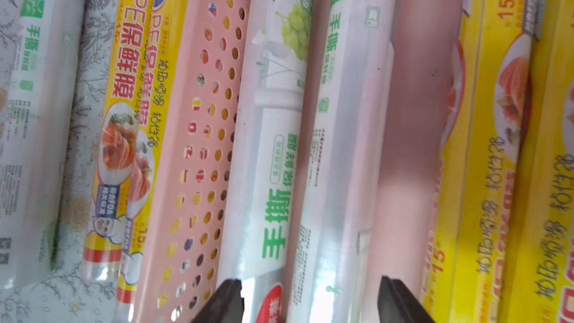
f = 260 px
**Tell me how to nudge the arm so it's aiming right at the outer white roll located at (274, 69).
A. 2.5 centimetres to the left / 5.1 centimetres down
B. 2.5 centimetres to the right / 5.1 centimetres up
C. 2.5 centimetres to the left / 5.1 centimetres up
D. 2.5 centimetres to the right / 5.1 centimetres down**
C

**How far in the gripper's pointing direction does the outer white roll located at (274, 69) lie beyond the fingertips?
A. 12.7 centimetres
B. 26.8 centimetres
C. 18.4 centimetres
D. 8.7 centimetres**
A

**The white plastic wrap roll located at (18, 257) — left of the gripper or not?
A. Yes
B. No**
A

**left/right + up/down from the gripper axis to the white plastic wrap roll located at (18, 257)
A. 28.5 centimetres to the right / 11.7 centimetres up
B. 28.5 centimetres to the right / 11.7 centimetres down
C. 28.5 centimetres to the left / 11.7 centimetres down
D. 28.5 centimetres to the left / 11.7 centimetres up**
C

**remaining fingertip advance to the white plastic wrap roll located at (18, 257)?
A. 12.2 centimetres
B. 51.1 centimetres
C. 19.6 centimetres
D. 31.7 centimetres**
A

